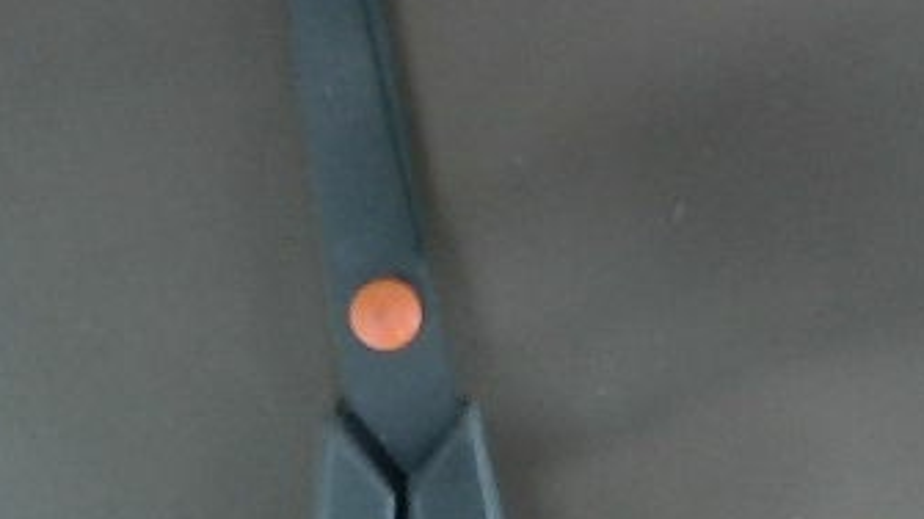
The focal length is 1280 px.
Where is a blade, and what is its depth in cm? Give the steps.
Pixel: (401, 393)
Edges: (298, 98), (396, 80)
Size in pixels = sqrt((396 - 298)^2 + (98 - 80)^2) = 100 px
Actual size ≈ 1.4 cm
Distance = focal length * actual size / size in pixels = 1280 * 1.4 / 100 = 17.9 cm
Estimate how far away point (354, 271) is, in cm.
18.4
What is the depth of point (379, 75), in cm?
17.6
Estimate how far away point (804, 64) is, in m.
0.177
